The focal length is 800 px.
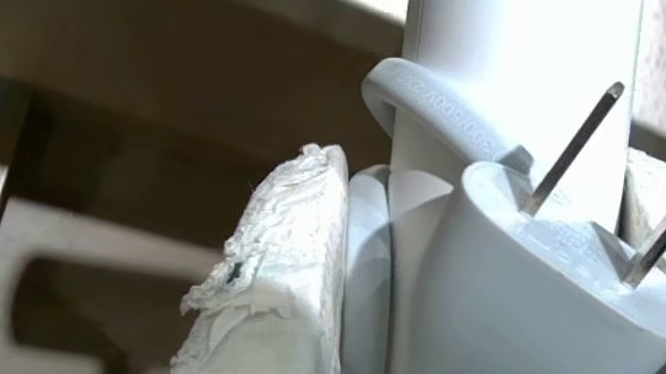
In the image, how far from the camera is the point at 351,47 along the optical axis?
0.392m

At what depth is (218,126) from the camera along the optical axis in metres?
0.598

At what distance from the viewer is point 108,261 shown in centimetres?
83.5

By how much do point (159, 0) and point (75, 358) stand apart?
1.725 feet

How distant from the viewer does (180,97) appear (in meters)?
0.550

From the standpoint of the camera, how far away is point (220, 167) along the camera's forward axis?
0.873 metres

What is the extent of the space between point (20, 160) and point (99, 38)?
15.50 inches

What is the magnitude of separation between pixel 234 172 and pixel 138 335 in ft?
0.650

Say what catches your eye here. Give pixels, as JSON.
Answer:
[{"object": "hair dryer", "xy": [532, 23]}]

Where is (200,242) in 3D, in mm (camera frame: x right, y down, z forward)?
(-140, 61, 874)

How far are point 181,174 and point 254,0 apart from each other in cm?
55.4

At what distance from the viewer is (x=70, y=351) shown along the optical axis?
0.809 meters

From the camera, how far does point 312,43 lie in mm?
395

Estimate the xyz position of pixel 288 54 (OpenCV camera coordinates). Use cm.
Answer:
(-2.2, -6.8, 41.8)

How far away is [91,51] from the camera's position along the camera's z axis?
0.498 meters
